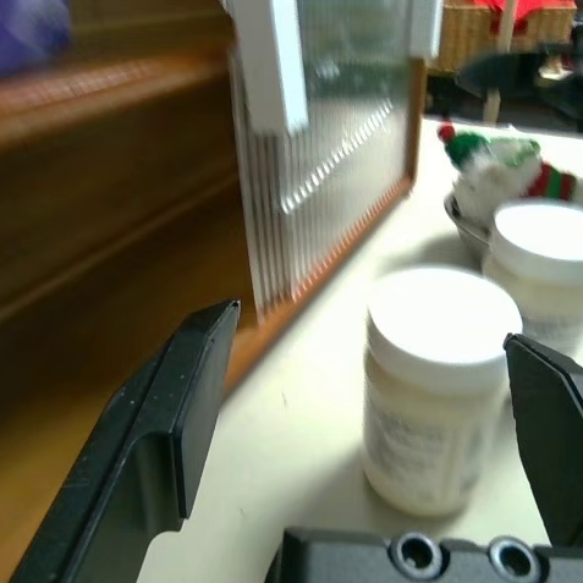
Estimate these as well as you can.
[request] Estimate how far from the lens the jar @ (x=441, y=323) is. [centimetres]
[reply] Somewhere near 17 cm.
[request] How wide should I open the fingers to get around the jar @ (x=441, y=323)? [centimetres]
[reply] About 5 cm across.
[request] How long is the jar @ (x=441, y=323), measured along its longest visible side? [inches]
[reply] Around 4 in long.
